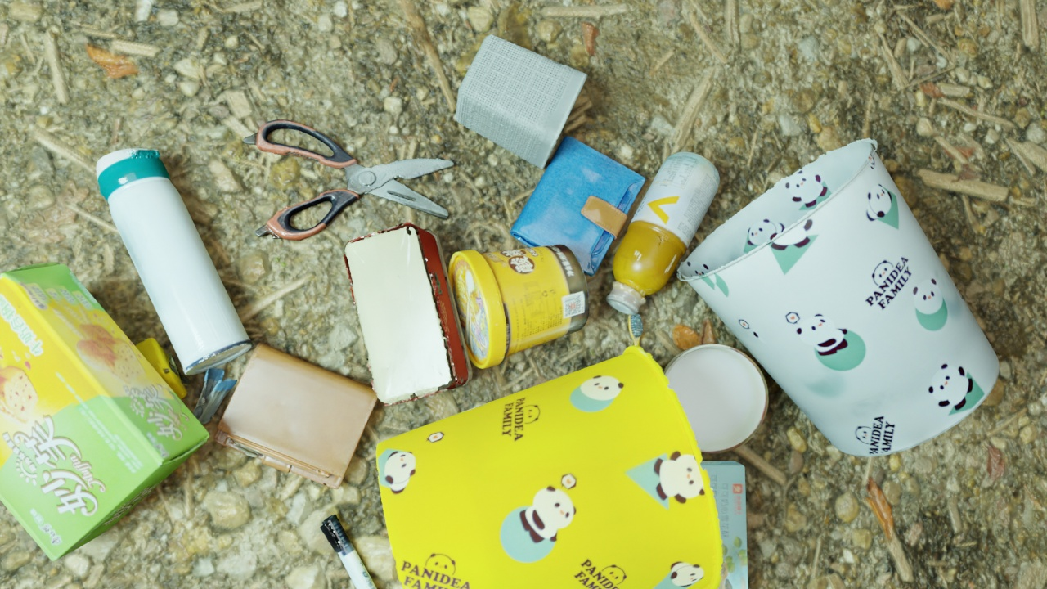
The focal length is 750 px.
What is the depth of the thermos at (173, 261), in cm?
72.6
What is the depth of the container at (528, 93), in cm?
80.5
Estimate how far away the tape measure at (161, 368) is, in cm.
71.2
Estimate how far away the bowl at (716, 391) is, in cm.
79.9
